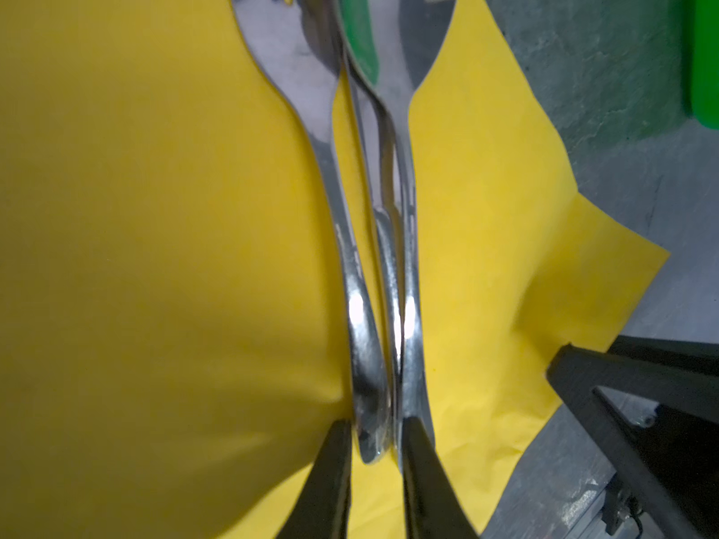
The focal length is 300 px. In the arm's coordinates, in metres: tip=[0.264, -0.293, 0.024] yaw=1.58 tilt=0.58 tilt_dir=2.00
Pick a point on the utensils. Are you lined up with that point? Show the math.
Utensils: at (409, 303)
Spot straight below the gripper: (364, 434)
Gap right in the image ≈ 0.015 m
Gap up in the image ≈ 0.039 m
Image right, in the arm's axes = (cos(yaw), sin(yaw)) = (cos(1.58), sin(1.58)) = (-0.009, 1.000)
Image up, in the arm's axes = (-sin(yaw), cos(yaw)) = (-1.000, -0.009)
Move = gap right · image right + gap up · image up = 0.015 · (-0.009, 1.000) + 0.039 · (-1.000, -0.009) = (-0.039, 0.015) m
New position = tip + move = (0.264, -0.293) + (-0.039, 0.015) = (0.225, -0.278) m
Distance to move = √((-0.039)² + 0.015²) = 0.042 m
Lined up (within 0.02 m)? 0.042 ≥ 0.02, so no
